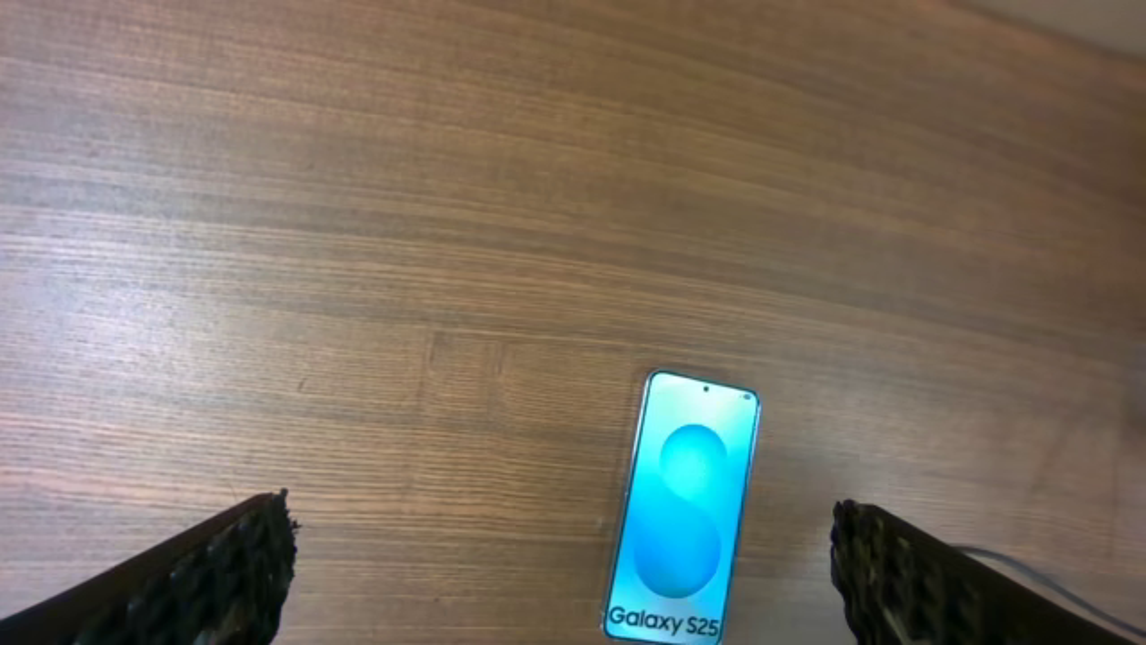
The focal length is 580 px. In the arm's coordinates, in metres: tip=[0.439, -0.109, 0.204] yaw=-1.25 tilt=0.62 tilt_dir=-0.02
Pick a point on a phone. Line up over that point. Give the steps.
Phone: at (693, 447)
Going straight down, the gripper lands at: (475, 435)
Offset right in the image ≈ 0.120 m
Offset up in the image ≈ -0.006 m
Image right, in the arm's axes = (cos(yaw), sin(yaw)) = (cos(-1.25), sin(-1.25)) = (0.315, -0.949)
Image up, in the arm's axes = (-sin(yaw), cos(yaw)) = (0.949, 0.315)
Move = offset right × image right + offset up × image up = 0.120 × (0.315, -0.949) + (-0.006) × (0.949, 0.315) = (0.032, -0.116) m
Target = tip + move = (0.439, -0.109) + (0.032, -0.116) = (0.471, -0.225) m
Distance to move = √(0.032² + (-0.116)²) = 0.120 m
Lined up already (within 0.02 m)? 0.120 ≥ 0.02, so no
